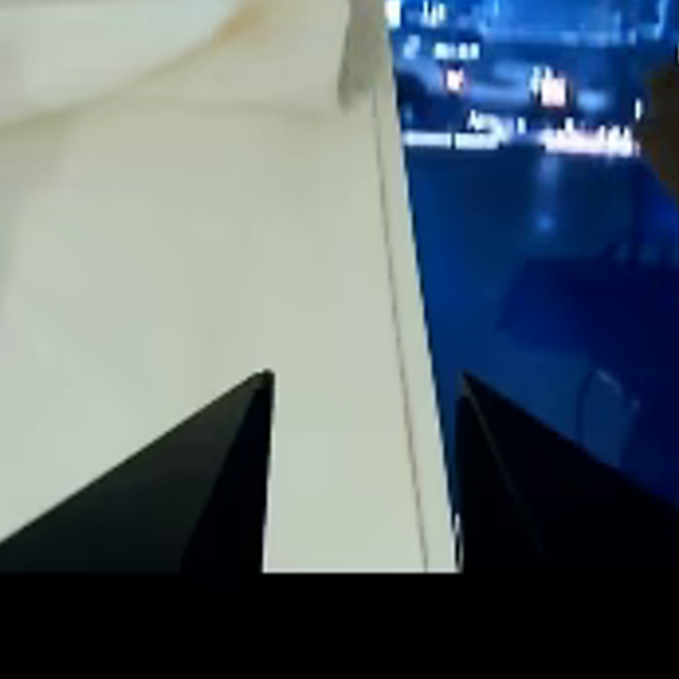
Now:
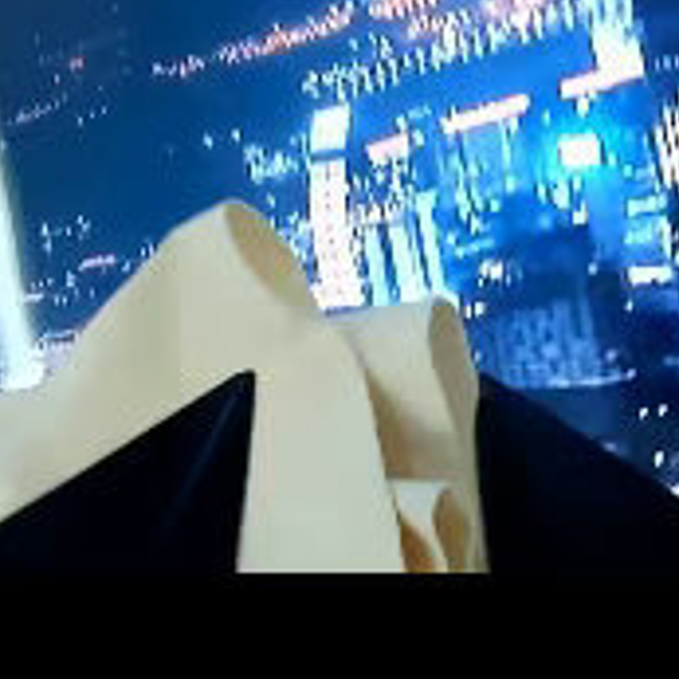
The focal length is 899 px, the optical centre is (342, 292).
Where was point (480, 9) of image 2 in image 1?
out of view
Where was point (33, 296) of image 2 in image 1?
out of view
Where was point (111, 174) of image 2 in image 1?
out of view
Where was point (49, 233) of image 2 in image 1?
out of view
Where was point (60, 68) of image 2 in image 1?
out of view
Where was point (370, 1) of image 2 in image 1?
out of view
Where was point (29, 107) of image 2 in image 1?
out of view
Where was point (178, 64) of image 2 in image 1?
out of view
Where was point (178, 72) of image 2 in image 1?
out of view
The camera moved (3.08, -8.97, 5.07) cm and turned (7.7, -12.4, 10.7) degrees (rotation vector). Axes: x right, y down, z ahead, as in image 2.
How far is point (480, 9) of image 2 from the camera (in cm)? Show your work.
Same point in image 1: out of view, so can't triangulate
Depth by eye ≈ 27.1 cm
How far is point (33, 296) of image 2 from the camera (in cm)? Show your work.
Same point in image 1: out of view, so can't triangulate
Depth by eye ≈ 35.9 cm
